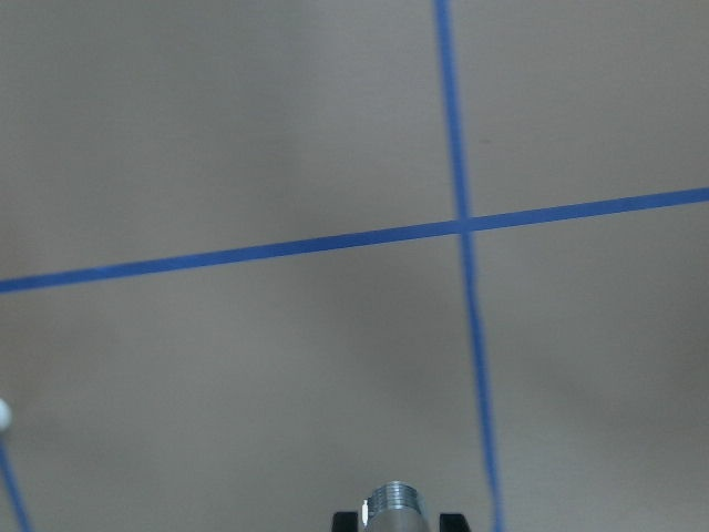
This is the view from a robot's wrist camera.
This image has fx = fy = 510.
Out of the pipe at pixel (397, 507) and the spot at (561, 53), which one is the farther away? The spot at (561, 53)
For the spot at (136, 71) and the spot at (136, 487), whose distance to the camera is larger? The spot at (136, 487)
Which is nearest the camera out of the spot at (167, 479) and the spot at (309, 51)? The spot at (309, 51)
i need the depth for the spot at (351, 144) About 0.359 metres
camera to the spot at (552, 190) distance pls About 0.367 metres
